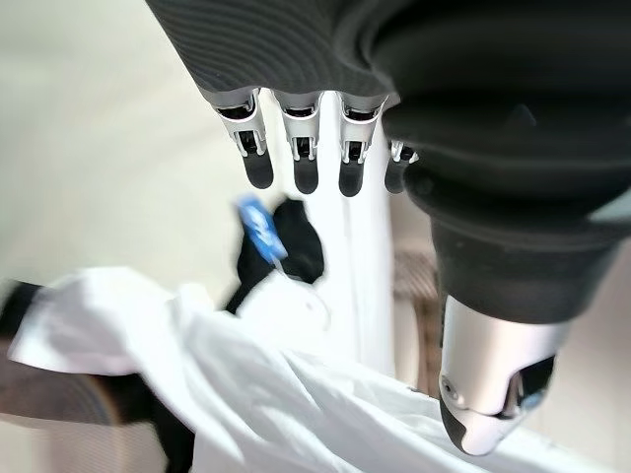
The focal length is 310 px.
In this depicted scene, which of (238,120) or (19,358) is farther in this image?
(19,358)

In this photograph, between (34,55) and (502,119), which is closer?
(502,119)

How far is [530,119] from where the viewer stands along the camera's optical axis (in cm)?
4.8

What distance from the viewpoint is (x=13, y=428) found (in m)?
0.244

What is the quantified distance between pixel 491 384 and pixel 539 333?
0.017m

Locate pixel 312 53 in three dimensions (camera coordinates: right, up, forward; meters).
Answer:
(-0.003, 0.044, 0.067)

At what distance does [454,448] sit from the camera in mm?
206

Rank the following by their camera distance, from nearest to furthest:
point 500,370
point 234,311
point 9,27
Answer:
point 500,370 → point 9,27 → point 234,311

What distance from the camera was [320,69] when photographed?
0.237 feet

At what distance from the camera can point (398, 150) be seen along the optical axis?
0.133m

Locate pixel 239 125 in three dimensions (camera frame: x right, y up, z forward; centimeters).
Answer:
(-3.7, 5.6, 13.4)

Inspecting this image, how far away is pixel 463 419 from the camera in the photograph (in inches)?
3.27

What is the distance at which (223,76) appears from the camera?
8.1 centimetres

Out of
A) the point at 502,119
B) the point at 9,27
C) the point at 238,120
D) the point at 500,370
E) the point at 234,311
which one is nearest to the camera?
the point at 502,119

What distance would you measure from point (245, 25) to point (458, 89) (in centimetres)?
4.4

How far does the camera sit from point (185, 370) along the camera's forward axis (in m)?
0.256

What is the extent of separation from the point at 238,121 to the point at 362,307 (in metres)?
0.816

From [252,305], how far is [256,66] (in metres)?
0.372

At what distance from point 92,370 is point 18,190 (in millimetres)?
158

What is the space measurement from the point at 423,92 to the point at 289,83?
0.038 m

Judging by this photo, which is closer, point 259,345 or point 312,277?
point 259,345

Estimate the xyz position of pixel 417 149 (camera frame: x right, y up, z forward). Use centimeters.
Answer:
(1.9, 2.2, 6.4)

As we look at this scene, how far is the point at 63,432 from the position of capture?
26.0cm
